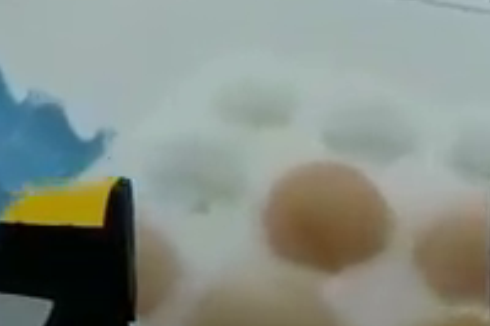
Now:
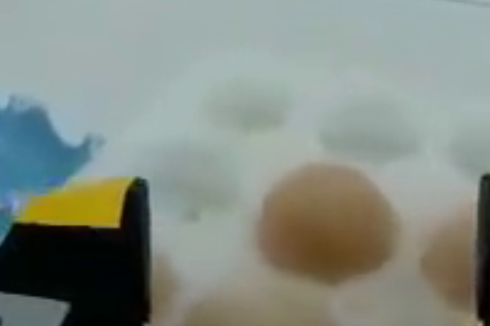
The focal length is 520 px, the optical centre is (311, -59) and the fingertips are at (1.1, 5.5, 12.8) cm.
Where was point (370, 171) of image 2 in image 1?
[369, 170]
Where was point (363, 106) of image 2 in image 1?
[364, 108]
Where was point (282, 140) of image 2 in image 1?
[288, 138]
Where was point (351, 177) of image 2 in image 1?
[350, 175]
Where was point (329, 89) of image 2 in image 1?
[332, 90]
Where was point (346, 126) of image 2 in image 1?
[348, 126]
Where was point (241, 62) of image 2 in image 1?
[248, 63]
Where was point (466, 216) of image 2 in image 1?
[467, 214]
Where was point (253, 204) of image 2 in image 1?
[259, 198]
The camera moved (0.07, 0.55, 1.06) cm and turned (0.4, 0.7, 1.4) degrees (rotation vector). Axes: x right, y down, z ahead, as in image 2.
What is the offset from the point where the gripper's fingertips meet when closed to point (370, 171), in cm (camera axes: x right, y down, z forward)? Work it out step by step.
Same point in image 1: (369, 170)
Lens distortion: too large to triangulate
Estimated depth ~ 17.4 cm
Right of the camera ~ 2.2 cm
Down from the camera ~ 8.3 cm
Offset = (right, down, depth) - fingertips = (2.2, 8.3, 17.4) - (1.1, 5.5, 12.8) = (1.1, 2.8, 4.6) cm
Between the fingers? no
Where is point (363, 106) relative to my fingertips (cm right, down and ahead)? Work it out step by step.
Same point in image 1: (364, 108)
Lens distortion: small
With the camera's turn undone = (364, 108) rotated by (-0.4, -0.7, -1.4) degrees = (362, 111)
Parallax in y = 111 - 106 = 5 px, too small to triangulate
Estimated depth ~ 21.7 cm
Right of the camera ~ 2.3 cm
Down from the camera ~ 7.2 cm
Offset = (right, down, depth) - fingertips = (2.3, 7.2, 21.7) - (1.1, 5.5, 12.8) = (1.2, 1.7, 8.9) cm
Between the fingers? no
